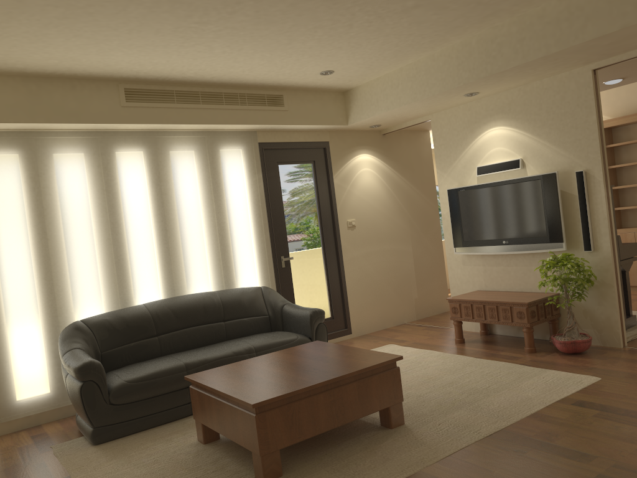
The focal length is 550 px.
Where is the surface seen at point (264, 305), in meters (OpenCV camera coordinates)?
(-0.57, 0.70, 5.74)

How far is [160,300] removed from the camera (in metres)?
5.27

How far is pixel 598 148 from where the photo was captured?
5.01 meters

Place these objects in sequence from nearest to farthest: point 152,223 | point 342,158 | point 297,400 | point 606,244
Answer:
point 297,400
point 606,244
point 152,223
point 342,158

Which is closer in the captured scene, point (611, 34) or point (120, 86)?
point (611, 34)

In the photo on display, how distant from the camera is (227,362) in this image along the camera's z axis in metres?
4.76

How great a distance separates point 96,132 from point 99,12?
6.02 ft

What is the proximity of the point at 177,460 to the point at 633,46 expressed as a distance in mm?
4759

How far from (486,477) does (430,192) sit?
17.4 feet

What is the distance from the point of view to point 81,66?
4.59 meters

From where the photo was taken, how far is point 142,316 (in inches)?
198

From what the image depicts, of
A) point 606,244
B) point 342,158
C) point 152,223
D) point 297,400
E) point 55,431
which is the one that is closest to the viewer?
point 297,400

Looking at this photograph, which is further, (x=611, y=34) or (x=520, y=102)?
(x=520, y=102)

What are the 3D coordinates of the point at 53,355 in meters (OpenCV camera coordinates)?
(-2.37, 1.04, 4.94)

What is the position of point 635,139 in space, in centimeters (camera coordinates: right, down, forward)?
(449, -141, 781)

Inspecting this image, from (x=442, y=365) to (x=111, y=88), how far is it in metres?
4.01

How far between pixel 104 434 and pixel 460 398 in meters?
2.72

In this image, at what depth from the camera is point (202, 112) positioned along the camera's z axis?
18.3ft

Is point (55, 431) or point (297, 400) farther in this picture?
point (55, 431)

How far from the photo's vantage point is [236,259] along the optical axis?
6.02 metres

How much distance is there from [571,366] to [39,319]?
4.64 m

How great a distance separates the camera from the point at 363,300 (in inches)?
277

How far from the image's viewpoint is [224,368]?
161 inches
